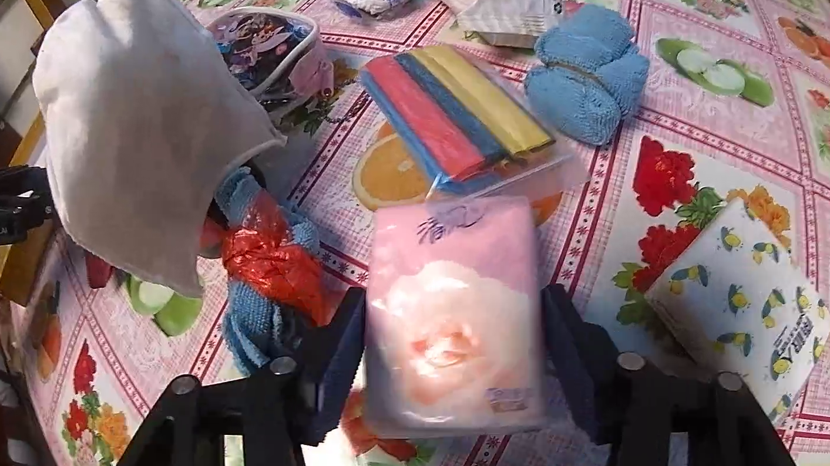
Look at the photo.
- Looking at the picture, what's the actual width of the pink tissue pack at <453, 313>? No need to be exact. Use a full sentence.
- Width-wise, the pink tissue pack at <453, 313> comes in at 5 cm.
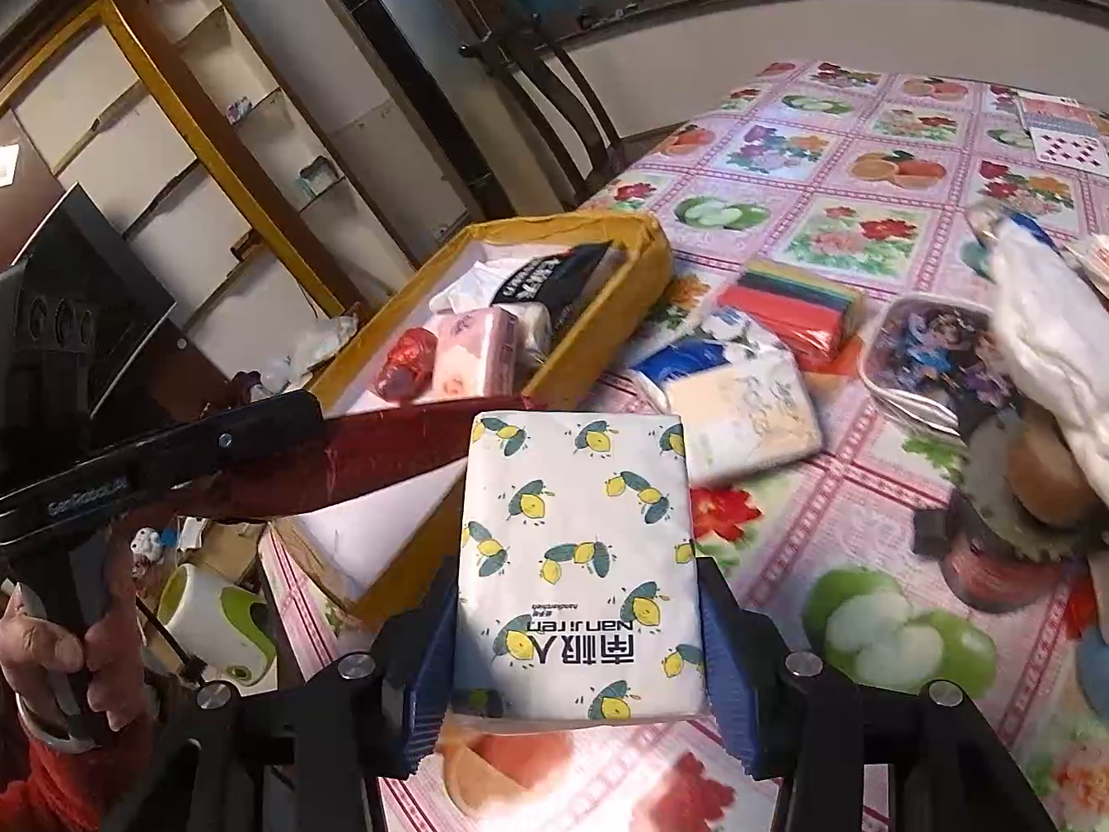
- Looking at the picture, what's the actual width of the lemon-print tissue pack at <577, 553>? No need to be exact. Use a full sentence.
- Width-wise, the lemon-print tissue pack at <577, 553> comes in at 5 cm.
